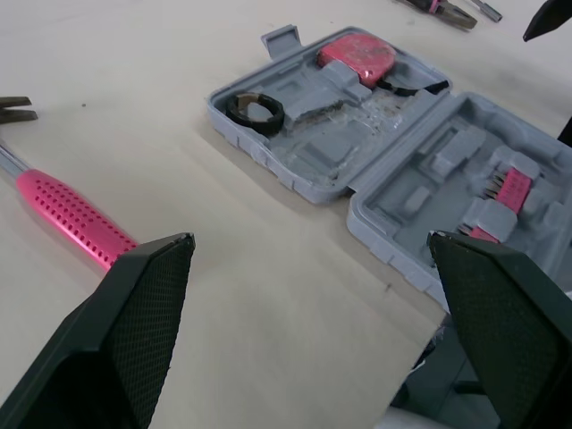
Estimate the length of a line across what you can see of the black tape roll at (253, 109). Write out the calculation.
Physical size ≈ 4.5 cm
Opposite edges: (228, 98), (282, 123)
Size in pixels = sqrt((282 - 228)^2 + (123 - 98)^2) = 60 px
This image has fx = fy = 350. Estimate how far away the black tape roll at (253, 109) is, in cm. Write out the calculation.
Distance = focal length * physical size / size in pixels = 350 * 4.5 / 60 = 26.2 cm
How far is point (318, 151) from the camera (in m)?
0.26
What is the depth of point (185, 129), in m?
0.26
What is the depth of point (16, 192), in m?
0.21
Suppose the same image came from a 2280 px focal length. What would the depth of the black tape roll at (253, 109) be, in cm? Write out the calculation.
Distance = focal length * physical size / size in pixels = 2280 * 4.5 / 60 = 171.0 cm
